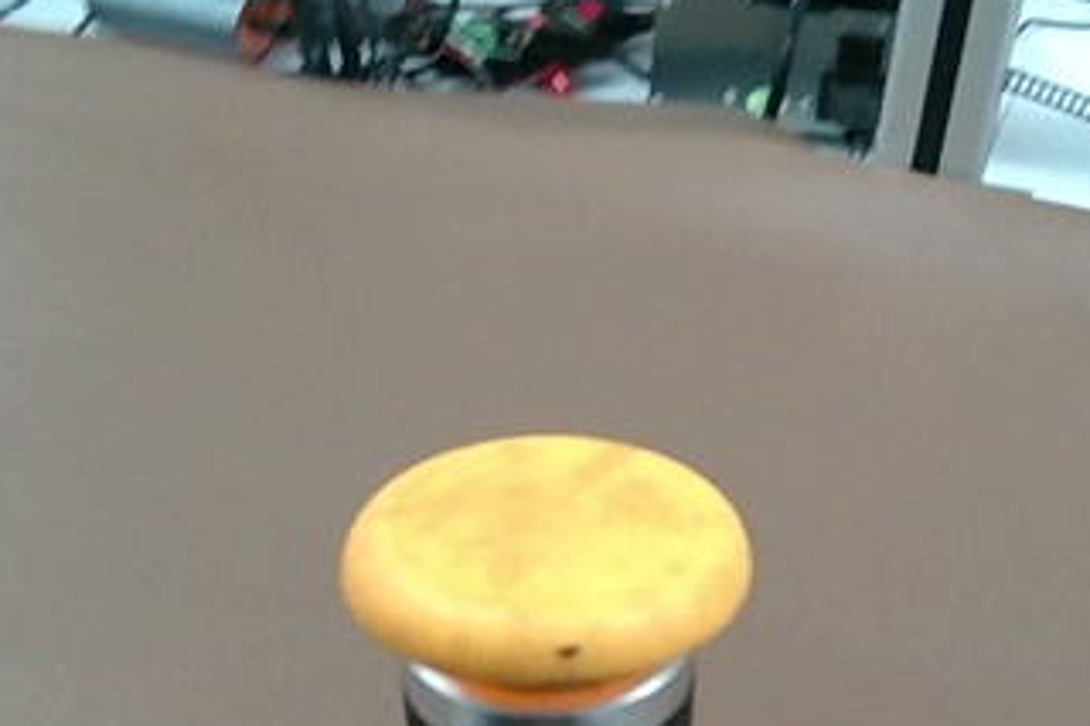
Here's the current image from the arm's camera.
The true width of the button is four centimetres.
The image puts the button at a depth of twelve centimetres.
